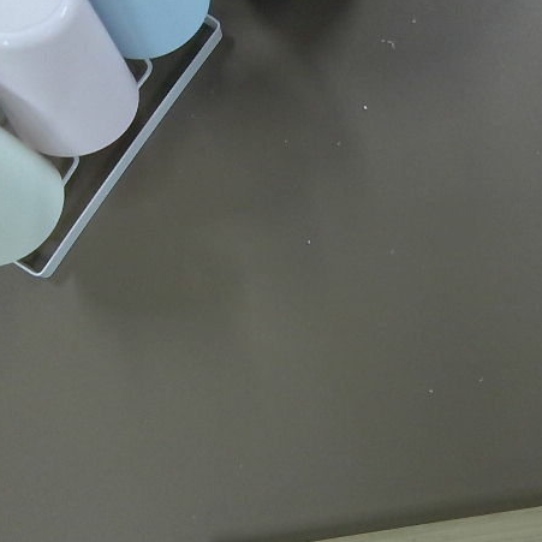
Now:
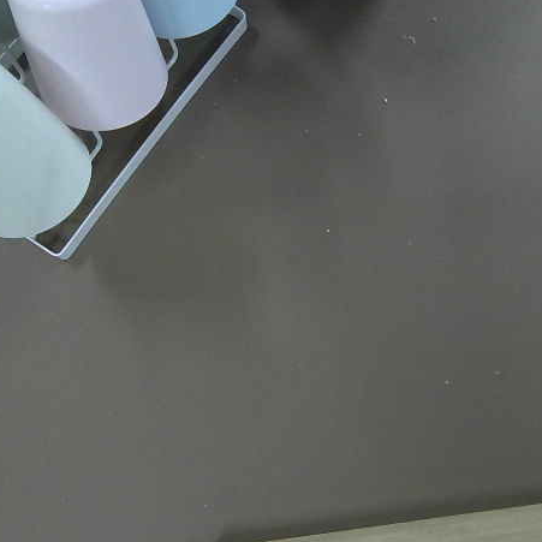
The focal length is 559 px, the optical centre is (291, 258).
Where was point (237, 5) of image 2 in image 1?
[209, 15]
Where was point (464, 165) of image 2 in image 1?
[445, 171]
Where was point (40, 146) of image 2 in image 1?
[7, 179]
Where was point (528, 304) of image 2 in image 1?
[511, 311]
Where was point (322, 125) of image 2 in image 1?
[301, 135]
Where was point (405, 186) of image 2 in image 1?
[386, 195]
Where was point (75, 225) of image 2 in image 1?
[55, 243]
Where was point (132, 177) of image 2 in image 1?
[111, 193]
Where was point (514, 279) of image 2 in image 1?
[497, 286]
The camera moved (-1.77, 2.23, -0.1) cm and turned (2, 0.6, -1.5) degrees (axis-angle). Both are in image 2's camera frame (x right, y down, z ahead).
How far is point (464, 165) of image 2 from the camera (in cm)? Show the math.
Match in image 1: (445, 171)
Lens distortion: small
With the camera's turn undone = (445, 171) rotated by (-2, -0.6, 1.5) degrees = (440, 195)
Shift in y = 195 - 165 = 30 px
Pixels from centre = 195 - 258 = -63 px
Depth = (focal length · move down - pixels from centre · move ahead) / shift = (559 · 2.23 - (-63) · (-0.1)) / 30 = (1246.57 - 6.3) / 30 = 1240.27 / 30 = 41.3 cm
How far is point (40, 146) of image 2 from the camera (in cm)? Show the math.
Match in image 1: (7, 179)
Lens distortion: small
With the camera's turn undone = (7, 179) rotated by (-2, -0.6, 1.5) degrees = (3, 191)
Shift in y = 191 - 146 = 45 px
Pixels from centre = 191 - 258 = -67 px
Depth = (focal length · move down - pixels from centre · move ahead) / shift = (559 · 2.23 - (-67) · (-0.1)) / 45 = (1246.57 - 6.7) / 45 = 1239.87 / 45 = 27.6 cm
